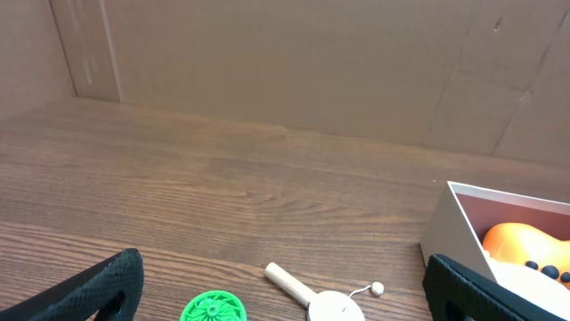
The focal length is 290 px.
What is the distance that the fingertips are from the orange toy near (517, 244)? 0.292 meters.
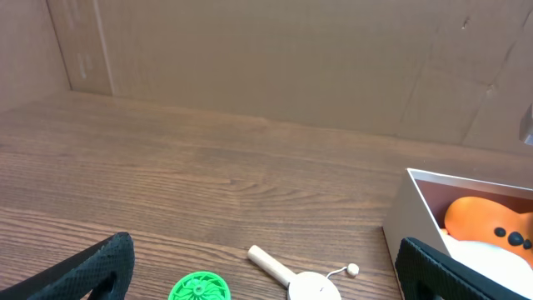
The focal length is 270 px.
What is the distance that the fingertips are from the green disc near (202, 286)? 0.170 meters.
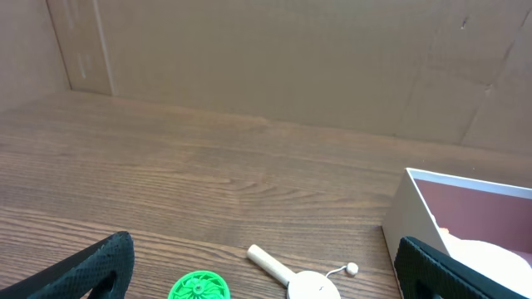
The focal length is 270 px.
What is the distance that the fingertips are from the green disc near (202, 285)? 0.170 meters.
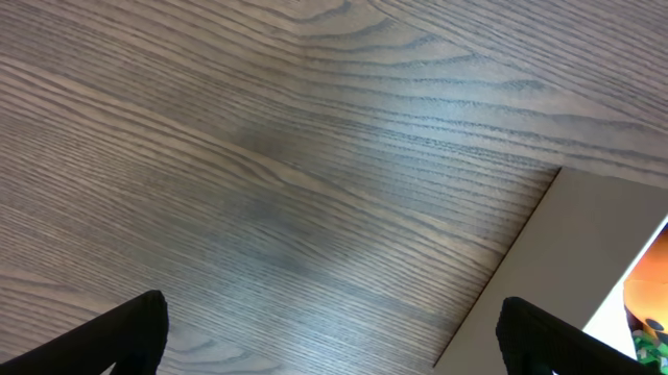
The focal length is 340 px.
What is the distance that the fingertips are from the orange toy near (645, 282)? 0.226 meters.
